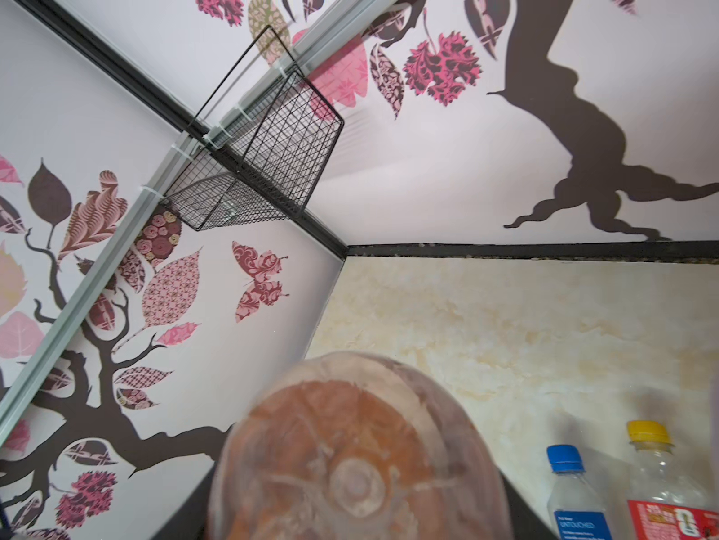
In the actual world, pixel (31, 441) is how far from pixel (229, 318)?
0.345 metres
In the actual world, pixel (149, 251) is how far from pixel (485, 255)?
0.636 metres
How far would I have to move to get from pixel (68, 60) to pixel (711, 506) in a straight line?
0.934 metres
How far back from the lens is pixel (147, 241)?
0.567 metres
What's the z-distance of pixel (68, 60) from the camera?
0.472 metres
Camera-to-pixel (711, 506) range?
0.257 metres
